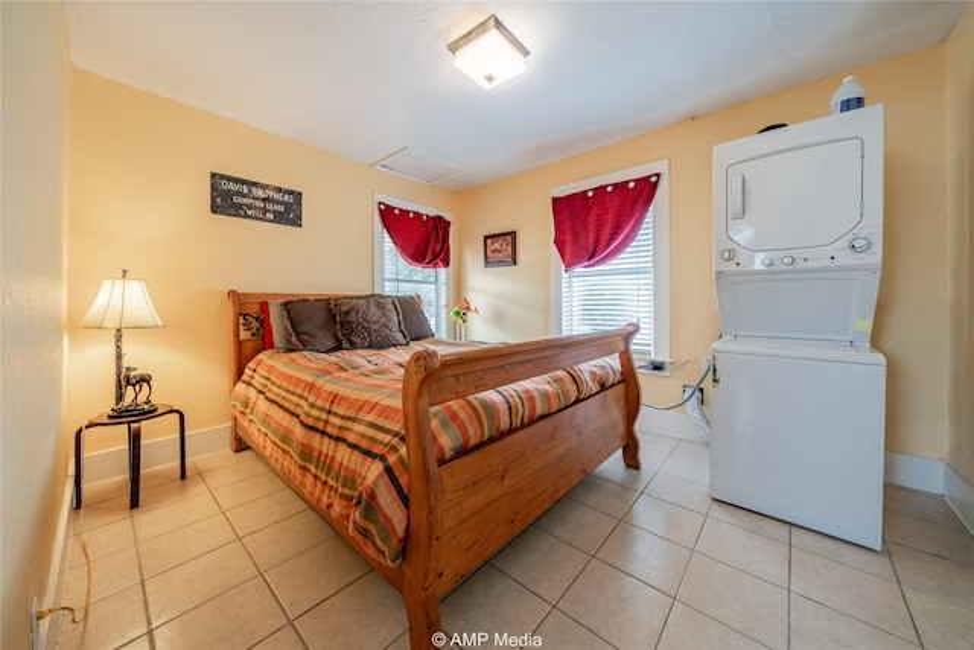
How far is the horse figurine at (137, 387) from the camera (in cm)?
189.7
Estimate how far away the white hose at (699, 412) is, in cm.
250.0
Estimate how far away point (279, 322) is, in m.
2.439
